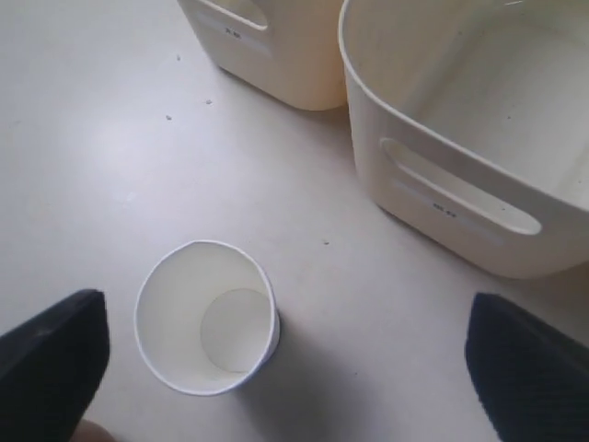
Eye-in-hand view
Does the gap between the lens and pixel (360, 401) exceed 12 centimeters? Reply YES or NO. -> YES.
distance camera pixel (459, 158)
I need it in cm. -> 18.2 centimeters.
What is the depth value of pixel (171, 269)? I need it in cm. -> 24.7 centimeters.
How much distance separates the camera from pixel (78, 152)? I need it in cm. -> 37.7 centimeters.
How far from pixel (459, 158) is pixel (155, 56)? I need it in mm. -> 314 millimeters.
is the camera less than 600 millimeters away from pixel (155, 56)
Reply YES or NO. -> YES.
